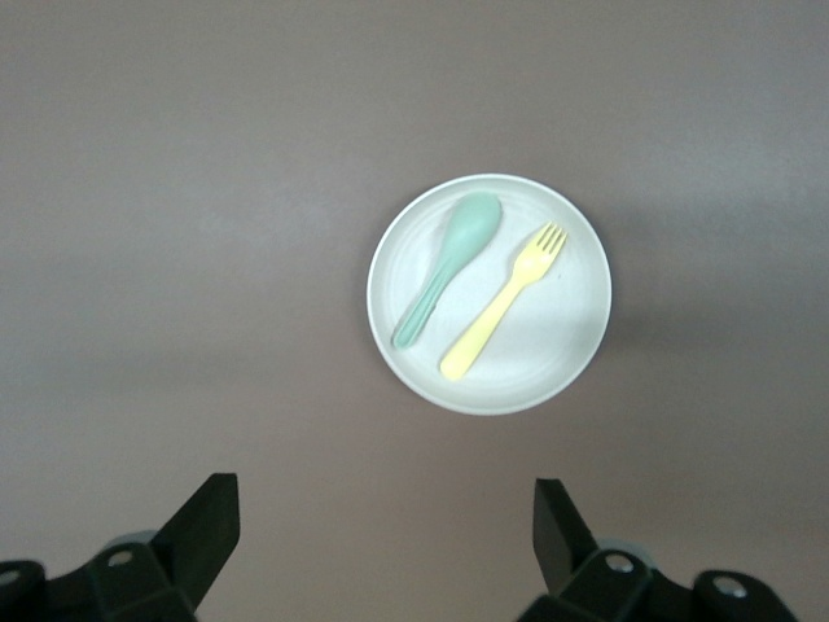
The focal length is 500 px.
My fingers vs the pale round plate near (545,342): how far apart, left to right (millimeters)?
Looks like 121 mm right.
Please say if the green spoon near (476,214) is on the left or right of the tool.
I'm going with right.
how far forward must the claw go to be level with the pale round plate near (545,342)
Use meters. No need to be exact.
0.28 m or so.
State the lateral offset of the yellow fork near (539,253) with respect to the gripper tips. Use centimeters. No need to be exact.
It comes to 11 cm right.
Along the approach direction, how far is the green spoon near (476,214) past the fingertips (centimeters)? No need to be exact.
I'd say 26 cm.
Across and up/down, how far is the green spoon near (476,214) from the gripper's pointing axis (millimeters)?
Move 56 mm right and 123 mm up.
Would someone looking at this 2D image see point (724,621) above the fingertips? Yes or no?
No.
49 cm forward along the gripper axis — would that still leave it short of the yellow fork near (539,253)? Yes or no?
No
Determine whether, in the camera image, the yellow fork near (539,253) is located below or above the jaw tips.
In the camera image, the yellow fork near (539,253) is above the jaw tips.
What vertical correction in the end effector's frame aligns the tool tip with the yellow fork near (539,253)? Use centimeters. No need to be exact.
Move 9 cm up.
